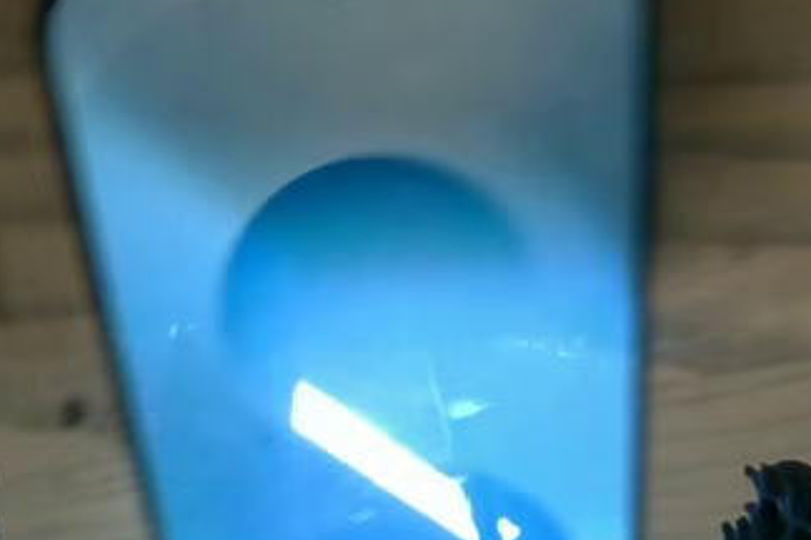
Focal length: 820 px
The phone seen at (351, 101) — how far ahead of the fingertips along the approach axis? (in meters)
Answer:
0.028
